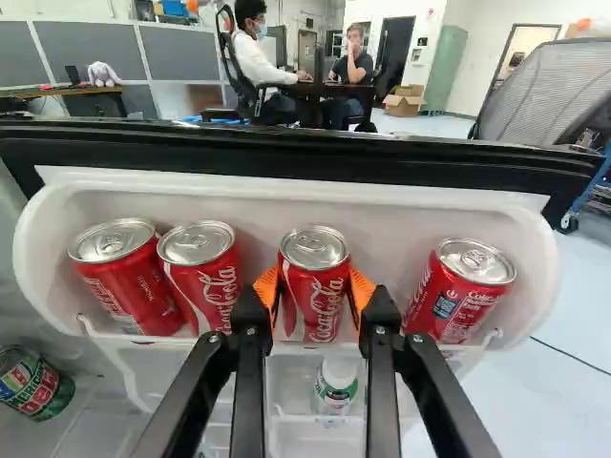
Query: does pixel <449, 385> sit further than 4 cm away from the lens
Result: yes
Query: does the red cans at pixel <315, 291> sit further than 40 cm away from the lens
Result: no
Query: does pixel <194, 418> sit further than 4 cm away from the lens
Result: yes
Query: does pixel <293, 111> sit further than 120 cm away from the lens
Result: yes
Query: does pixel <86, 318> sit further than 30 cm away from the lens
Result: no
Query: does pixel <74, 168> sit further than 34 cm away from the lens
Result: no
